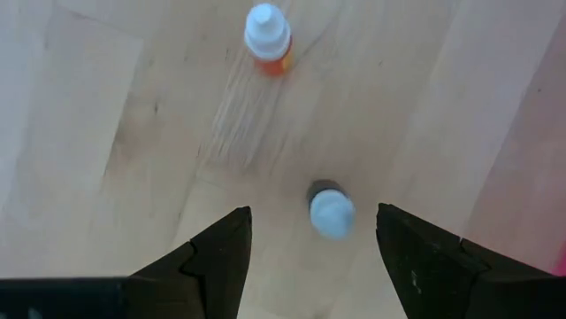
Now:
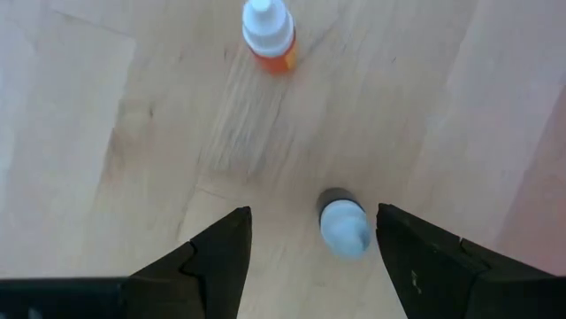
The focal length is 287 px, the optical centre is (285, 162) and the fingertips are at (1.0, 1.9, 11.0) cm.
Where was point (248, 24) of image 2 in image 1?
[250, 31]
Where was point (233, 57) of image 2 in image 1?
[232, 57]
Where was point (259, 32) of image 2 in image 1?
[259, 39]
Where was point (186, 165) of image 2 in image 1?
[187, 157]
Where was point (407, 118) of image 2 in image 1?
[389, 117]
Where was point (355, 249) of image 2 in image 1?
[341, 230]
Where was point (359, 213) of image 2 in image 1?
[344, 200]
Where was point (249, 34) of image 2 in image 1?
[251, 39]
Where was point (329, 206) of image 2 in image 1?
[318, 195]
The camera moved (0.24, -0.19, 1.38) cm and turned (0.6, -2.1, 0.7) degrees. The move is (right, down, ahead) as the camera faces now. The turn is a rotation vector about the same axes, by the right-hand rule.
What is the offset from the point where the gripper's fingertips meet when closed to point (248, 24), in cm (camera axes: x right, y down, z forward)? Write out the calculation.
In image 1: (250, 31)
Lens distortion: small, but the point shifts too little to triangulate reliably
Estimated depth ≈ 9.0 cm
Right of the camera = (x - centre x) * depth / focal length = (248 - 285) * 9.0 / 287 = -1.2 cm
Down from the camera = (y - centre y) * depth / focal length = (24 - 162) * 9.0 / 287 = -4.3 cm
From the fingertips = (right, down, depth) - fingertips = (-1.2, -4.3, 9.0) - (1.0, 1.9, 11.0) = (-2.2, -6.2, -2.0) cm
Between the fingers? no
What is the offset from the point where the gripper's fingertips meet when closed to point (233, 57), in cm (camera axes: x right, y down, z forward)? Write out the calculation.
In image 1: (232, 57)
Lens distortion: small
Corrected for the turn = (232, 57) rotated by (-0.6, 2.1, -0.7) degrees = (242, 62)
Disparity in x = 242 - 233 = 9 px, too small to triangulate
Estimated depth ≈ 13.3 cm
Right of the camera = (x - centre x) * depth / focal length = (233 - 285) * 13.3 / 287 = -2.4 cm
Down from the camera = (y - centre y) * depth / focal length = (57 - 162) * 13.3 / 287 = -4.9 cm
From the fingertips = (right, down, depth) - fingertips = (-2.4, -4.9, 13.3) - (1.0, 1.9, 11.0) = (-3.4, -6.8, 2.3) cm
Between the fingers? no
